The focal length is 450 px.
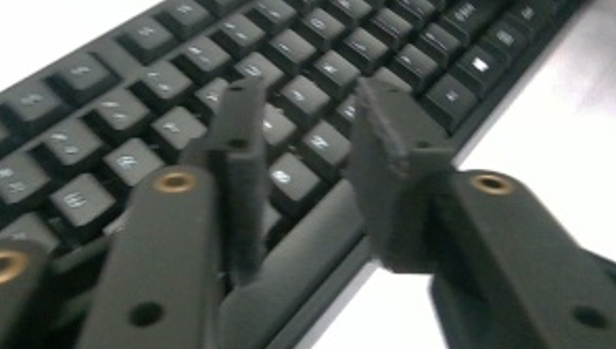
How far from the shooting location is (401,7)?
201 mm

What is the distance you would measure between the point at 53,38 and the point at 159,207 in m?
0.157

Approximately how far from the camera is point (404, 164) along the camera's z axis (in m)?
0.083

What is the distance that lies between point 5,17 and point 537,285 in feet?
0.727

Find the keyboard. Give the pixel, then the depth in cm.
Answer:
(151,107), 15.5 cm

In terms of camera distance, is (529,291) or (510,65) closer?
(529,291)

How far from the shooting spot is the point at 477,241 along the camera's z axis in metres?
0.069

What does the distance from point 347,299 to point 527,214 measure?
0.087 meters

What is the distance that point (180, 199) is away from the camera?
7.2 cm

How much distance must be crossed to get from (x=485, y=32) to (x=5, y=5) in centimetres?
21.7

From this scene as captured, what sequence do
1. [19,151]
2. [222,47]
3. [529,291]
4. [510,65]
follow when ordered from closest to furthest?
[529,291]
[19,151]
[222,47]
[510,65]

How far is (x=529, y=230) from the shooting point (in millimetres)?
70

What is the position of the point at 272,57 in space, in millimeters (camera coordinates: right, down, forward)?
(-14, -46, 177)

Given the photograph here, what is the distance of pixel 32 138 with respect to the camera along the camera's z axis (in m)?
0.141

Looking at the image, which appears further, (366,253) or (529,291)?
(366,253)

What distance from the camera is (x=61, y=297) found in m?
0.065

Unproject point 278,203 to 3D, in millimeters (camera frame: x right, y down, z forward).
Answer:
(-10, 9, 146)

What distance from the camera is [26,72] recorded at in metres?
0.173
